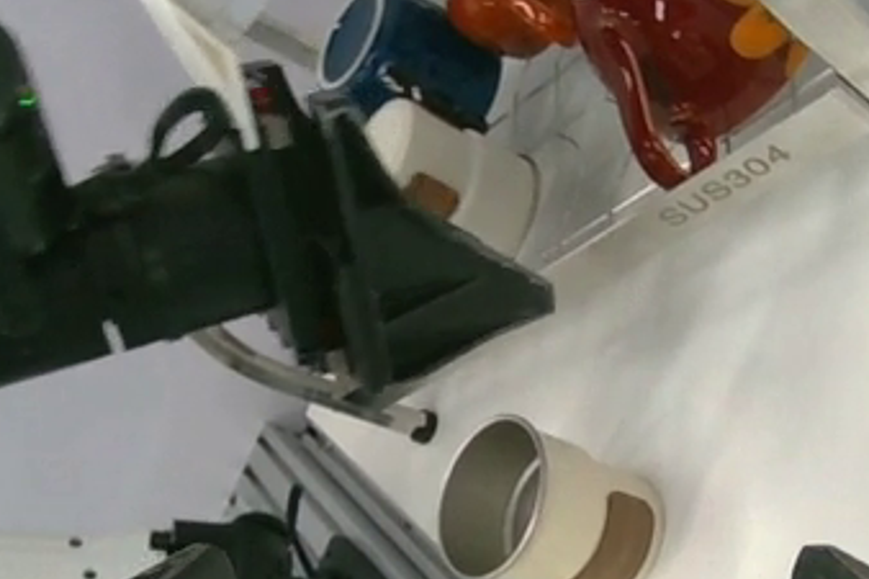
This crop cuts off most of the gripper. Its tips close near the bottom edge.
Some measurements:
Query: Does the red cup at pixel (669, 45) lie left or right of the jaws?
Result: Right.
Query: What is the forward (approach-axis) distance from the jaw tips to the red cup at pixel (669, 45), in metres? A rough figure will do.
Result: About 0.31m.
